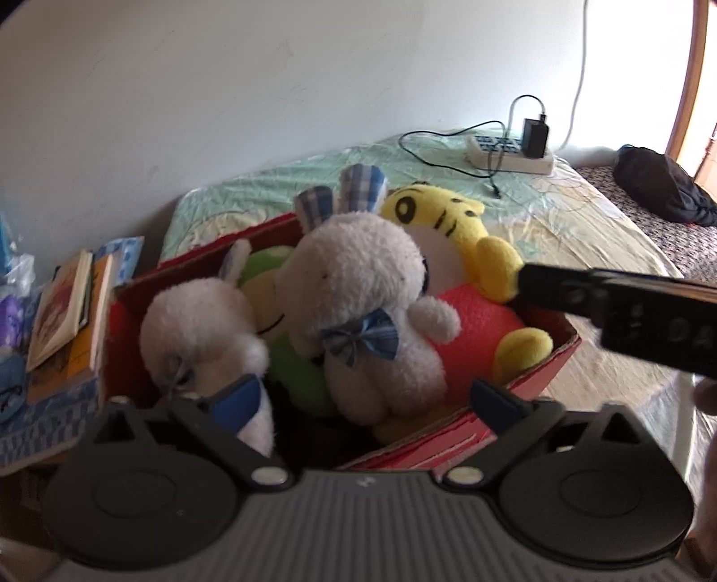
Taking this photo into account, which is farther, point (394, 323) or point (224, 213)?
point (224, 213)

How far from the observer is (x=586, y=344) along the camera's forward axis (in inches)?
11.96

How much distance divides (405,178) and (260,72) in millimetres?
320

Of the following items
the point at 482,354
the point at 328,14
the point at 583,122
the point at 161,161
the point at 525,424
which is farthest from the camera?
the point at 583,122

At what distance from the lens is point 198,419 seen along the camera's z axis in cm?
7.8

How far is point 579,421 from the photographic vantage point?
7.8 cm

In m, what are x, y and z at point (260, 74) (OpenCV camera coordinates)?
(-0.188, -0.384, 0.458)

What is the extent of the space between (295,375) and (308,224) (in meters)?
0.099

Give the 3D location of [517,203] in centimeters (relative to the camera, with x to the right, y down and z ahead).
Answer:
(23.0, -14.5, 46.9)

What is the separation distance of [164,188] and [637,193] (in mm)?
1167

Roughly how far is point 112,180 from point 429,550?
72.3cm

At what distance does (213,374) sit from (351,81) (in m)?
0.570

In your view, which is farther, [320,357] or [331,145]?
[331,145]

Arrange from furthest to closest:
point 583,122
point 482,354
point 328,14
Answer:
point 583,122 > point 328,14 > point 482,354

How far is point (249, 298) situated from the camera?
211mm

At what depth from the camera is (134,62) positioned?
34.5cm

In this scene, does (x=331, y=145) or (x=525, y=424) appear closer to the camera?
(x=525, y=424)

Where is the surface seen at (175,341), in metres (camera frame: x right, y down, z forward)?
(-0.102, 0.023, 0.154)

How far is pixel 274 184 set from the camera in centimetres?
54.2

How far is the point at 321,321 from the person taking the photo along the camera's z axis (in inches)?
6.35

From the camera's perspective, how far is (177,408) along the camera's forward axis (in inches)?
3.20

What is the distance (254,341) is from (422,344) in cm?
8.7

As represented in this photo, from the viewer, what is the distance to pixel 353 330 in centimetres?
17.1
